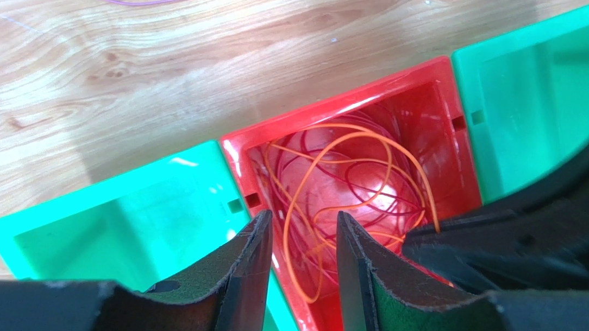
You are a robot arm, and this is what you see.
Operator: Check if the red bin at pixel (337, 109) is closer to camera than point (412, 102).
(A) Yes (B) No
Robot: (A) Yes
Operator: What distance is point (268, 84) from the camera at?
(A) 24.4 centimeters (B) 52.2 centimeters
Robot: (A) 24.4 centimeters
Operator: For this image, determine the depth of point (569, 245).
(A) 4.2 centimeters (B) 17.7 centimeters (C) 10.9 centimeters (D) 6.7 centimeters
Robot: (C) 10.9 centimeters
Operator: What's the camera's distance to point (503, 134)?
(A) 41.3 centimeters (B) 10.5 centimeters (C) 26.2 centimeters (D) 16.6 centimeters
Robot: (C) 26.2 centimeters
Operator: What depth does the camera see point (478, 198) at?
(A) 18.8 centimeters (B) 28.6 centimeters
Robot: (A) 18.8 centimeters
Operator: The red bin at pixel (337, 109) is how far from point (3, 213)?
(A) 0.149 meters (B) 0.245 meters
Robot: (B) 0.245 meters
